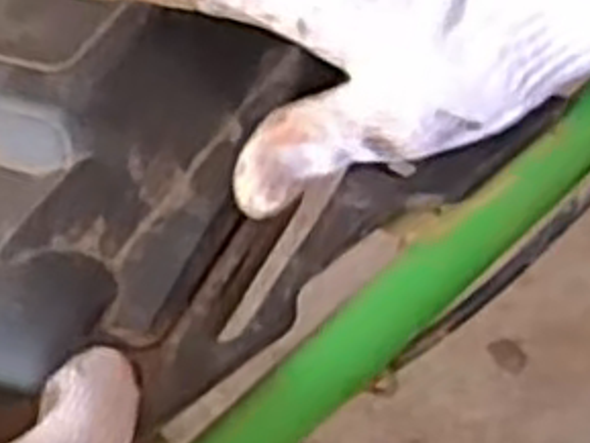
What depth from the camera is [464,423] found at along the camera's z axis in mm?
965

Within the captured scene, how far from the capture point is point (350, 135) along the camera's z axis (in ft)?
1.441

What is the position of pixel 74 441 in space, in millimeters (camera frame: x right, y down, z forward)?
(-61, 61, 366)

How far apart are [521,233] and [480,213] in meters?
0.016

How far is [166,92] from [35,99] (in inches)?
1.76

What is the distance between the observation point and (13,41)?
1.505ft

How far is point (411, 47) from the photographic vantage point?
0.424 metres

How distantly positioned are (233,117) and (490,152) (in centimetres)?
8.9

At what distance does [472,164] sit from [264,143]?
0.072 meters

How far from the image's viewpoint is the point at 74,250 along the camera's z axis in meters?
0.426

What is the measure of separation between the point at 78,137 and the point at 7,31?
2.20 inches

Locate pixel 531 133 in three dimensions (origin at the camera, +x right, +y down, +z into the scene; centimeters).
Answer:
(8.2, -3.0, 45.7)

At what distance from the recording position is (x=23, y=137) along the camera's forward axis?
442 millimetres

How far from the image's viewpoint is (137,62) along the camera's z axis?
1.471ft

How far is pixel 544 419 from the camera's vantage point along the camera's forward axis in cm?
95.9

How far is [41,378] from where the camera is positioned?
41.0cm

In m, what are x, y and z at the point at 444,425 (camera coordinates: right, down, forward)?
(0.109, 0.150, 0.965)
